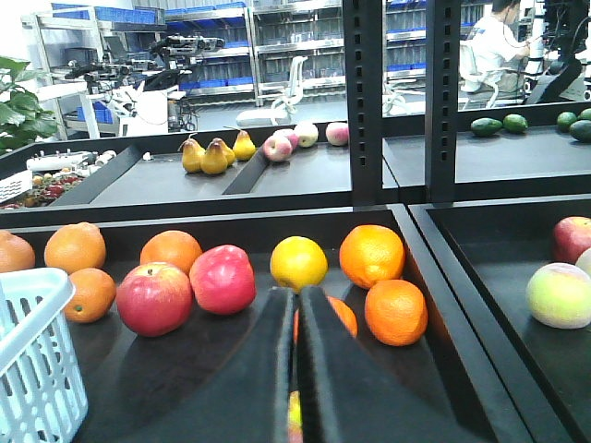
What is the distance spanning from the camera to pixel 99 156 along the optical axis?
4.883ft

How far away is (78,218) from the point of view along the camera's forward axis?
0.927 m

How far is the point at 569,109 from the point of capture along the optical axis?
146.1 centimetres

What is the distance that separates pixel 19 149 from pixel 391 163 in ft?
4.019

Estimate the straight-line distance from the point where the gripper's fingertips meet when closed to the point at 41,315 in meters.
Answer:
0.338

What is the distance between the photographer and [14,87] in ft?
7.695

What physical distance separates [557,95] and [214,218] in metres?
2.173

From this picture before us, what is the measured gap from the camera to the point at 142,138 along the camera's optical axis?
5.118 feet

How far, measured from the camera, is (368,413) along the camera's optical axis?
0.065 m

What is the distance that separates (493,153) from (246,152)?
70.8 centimetres

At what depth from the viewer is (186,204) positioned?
908 millimetres

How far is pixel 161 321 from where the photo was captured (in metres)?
0.578

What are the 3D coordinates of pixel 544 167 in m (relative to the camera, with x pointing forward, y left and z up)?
(1.124, -0.603, 0.093)

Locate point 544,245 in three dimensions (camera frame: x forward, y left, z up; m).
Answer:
(0.748, -0.402, -0.065)

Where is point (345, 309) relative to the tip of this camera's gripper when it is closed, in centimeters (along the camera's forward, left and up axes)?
(40.4, -5.7, -8.9)

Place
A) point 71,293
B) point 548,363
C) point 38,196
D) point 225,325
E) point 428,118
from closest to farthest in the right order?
point 71,293 < point 548,363 < point 225,325 < point 428,118 < point 38,196

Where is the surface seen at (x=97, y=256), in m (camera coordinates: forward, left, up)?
(0.757, 0.325, -0.083)

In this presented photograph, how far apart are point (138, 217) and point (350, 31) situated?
539 millimetres

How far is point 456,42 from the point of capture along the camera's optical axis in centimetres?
70.5

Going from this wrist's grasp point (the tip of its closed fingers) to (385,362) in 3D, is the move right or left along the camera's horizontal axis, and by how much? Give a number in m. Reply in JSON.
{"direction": "right", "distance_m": 0.101}

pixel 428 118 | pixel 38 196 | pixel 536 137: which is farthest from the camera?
pixel 536 137

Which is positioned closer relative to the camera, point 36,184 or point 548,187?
point 548,187

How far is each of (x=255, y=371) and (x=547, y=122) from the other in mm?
1658

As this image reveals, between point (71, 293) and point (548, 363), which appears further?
point (548, 363)

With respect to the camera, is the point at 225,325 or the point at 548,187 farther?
the point at 548,187

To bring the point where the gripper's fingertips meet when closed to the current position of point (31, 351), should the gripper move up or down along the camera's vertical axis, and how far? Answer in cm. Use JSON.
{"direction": "down", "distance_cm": 8.4}

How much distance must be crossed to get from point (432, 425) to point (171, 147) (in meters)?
1.593
